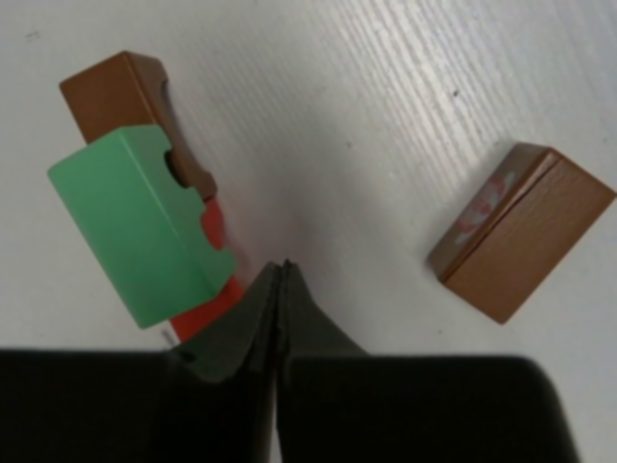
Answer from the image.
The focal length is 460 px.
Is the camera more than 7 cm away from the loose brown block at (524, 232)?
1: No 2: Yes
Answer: 2
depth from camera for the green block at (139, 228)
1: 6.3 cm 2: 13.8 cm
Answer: 2
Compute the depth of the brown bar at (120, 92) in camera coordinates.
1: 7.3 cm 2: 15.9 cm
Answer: 2
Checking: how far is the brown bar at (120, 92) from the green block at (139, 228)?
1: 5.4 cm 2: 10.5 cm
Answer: 1
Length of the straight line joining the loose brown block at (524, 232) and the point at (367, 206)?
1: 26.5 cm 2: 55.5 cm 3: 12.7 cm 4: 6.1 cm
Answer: 4
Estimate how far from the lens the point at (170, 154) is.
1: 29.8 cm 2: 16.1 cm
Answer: 2
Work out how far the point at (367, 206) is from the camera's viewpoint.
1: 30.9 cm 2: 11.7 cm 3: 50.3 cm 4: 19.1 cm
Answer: 4
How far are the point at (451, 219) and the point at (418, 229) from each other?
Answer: 1.4 cm
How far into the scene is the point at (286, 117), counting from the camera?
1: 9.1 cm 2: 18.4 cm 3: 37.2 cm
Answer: 2
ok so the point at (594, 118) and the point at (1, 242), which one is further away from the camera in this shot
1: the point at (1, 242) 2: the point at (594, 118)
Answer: 1
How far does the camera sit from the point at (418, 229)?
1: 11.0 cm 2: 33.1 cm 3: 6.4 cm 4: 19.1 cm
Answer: 4
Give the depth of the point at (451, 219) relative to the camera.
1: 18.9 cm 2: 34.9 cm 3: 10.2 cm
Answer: 1
